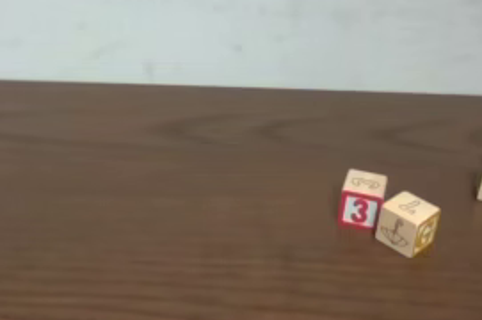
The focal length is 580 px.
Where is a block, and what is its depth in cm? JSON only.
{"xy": [408, 221], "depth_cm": 38.2}
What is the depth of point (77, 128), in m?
0.507
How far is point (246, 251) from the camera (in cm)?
38.5
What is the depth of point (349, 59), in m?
0.603
